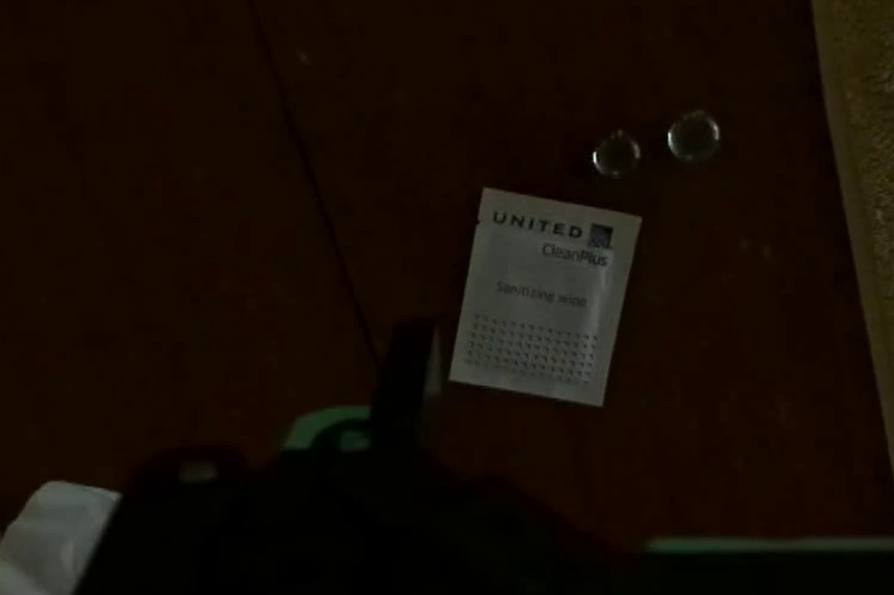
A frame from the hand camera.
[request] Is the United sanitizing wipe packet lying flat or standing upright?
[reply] The packet is lying flat.
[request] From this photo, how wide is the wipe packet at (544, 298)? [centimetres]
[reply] 6.4
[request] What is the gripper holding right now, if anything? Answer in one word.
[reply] Nothing
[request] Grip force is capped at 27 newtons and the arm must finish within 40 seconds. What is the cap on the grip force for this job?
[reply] 27 newtons
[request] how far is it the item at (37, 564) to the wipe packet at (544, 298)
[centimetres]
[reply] 22.4
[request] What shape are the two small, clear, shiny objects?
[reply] Round
